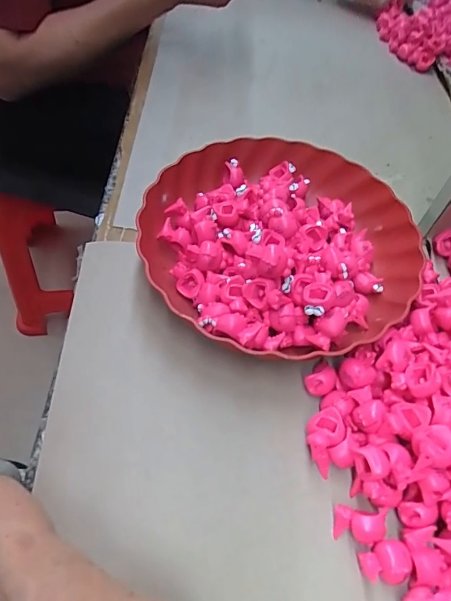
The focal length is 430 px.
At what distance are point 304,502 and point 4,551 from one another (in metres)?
0.187

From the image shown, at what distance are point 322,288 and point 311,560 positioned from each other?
187mm

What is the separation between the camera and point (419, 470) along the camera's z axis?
26.7 cm

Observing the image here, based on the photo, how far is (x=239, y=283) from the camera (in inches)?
13.95

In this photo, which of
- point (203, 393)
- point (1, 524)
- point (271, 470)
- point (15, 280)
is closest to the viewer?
point (1, 524)

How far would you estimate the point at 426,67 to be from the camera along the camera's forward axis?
0.661 meters

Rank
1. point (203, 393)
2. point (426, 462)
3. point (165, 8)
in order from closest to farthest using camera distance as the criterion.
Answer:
point (426, 462), point (203, 393), point (165, 8)

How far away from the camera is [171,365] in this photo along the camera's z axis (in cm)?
35.2

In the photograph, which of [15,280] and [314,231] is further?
[15,280]

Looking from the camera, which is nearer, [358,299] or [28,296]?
[358,299]

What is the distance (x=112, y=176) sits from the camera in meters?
0.472

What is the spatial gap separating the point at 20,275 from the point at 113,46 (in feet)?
2.076

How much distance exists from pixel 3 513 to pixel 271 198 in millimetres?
306

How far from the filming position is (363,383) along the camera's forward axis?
316 millimetres

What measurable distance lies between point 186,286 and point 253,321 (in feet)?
0.229

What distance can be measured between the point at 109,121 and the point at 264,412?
554 millimetres

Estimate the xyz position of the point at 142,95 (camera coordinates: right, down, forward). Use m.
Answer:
(-0.108, -0.267, 0.559)

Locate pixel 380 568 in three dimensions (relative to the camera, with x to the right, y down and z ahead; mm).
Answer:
(96, 167, 266)

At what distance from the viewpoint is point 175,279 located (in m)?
0.374

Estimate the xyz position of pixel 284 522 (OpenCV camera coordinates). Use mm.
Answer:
(40, 151, 291)

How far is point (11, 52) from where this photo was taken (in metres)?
0.547

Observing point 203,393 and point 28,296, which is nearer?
point 203,393

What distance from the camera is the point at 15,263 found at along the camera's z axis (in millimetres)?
1079
